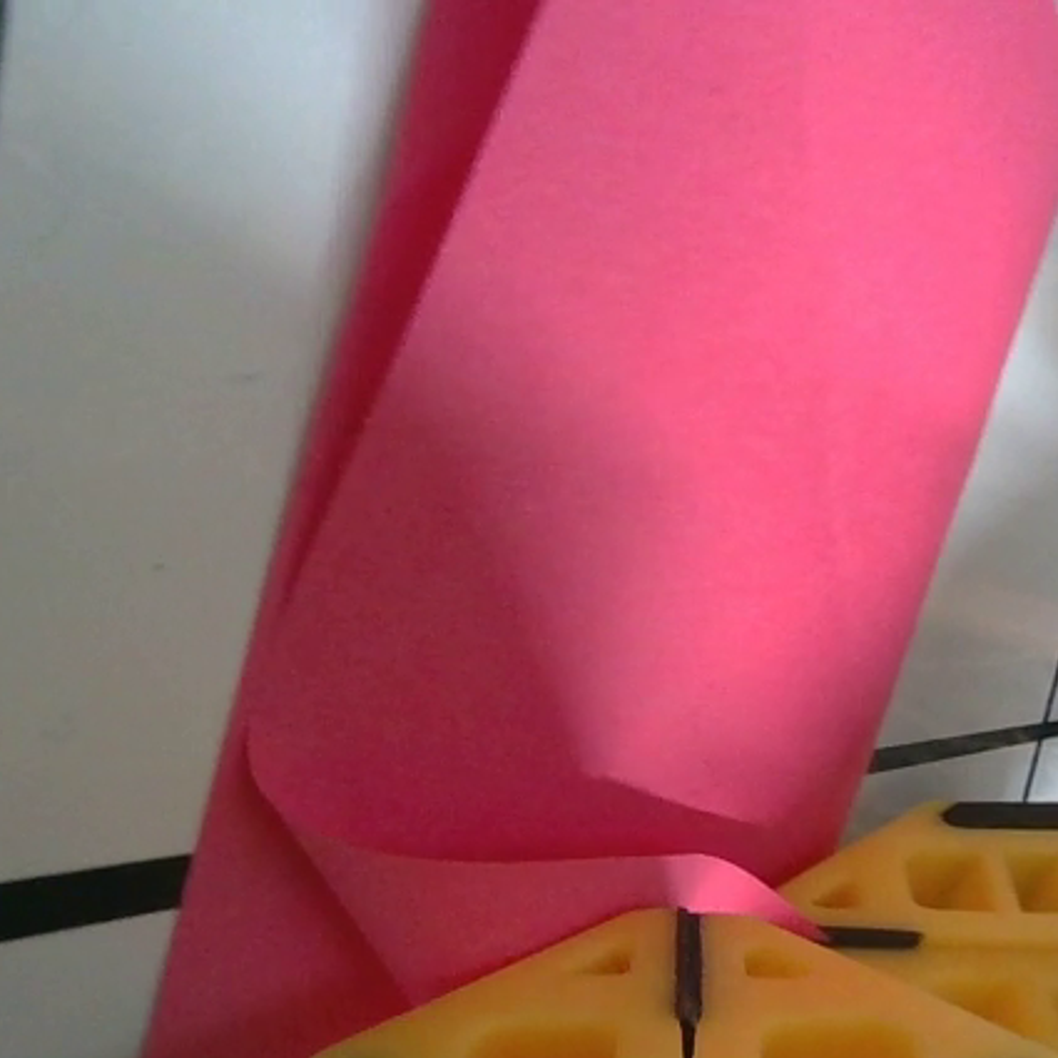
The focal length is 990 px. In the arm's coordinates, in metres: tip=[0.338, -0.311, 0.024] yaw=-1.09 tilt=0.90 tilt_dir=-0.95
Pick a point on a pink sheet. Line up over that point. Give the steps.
Pink sheet: at (698, 262)
Spot straight below the gripper: (583, 904)
Offset right in the picture ≈ 0.017 m
Offset up in the picture ≈ 0.063 m
Picture right, in the arm's axes = (cos(yaw), sin(yaw)) = (cos(-1.09), sin(-1.09)) = (0.462, -0.887)
Picture up, in the arm's axes = (-sin(yaw), cos(yaw)) = (0.887, 0.462)
Move = offset right × picture right + offset up × picture up = 0.017 × (0.462, -0.887) + 0.063 × (0.887, 0.462) = (0.064, 0.014) m
New position = tip + move = (0.338, -0.311) + (0.064, 0.014) = (0.402, -0.297) m
Length of the move = √(0.064² + 0.014²) = 0.066 m
Already lined up (within 0.02 m)? 0.066 ≥ 0.02, so no
